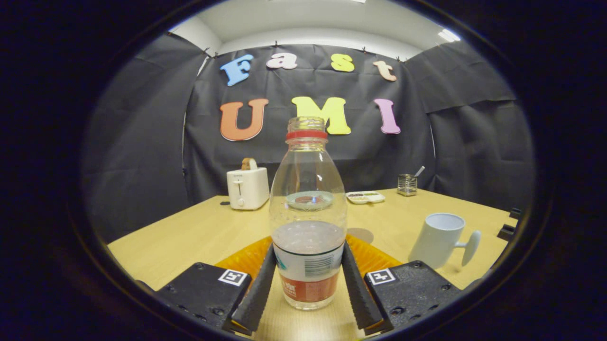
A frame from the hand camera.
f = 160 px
- pale wooden tabletop pixel: [189, 232]
- farther one between the toaster and pixel [183, 116]: Pixel [183, 116].
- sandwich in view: No.
- bottle pixel: [308, 222]
